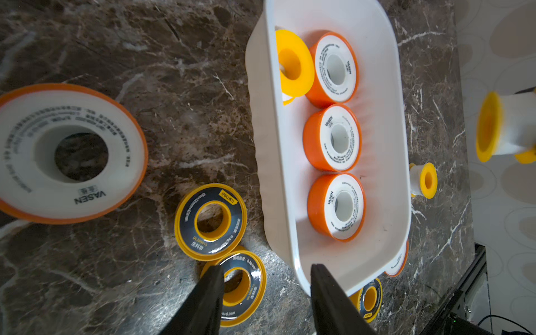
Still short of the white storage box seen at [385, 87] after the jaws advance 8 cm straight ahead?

yep

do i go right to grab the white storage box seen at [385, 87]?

yep

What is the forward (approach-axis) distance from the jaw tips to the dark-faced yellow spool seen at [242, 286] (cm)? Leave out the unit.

4.3

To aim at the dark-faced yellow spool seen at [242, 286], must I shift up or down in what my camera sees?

down

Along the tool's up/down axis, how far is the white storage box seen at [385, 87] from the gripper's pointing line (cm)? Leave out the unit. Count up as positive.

+6.9

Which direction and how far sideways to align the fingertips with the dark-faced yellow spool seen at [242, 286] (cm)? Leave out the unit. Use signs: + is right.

-2.1

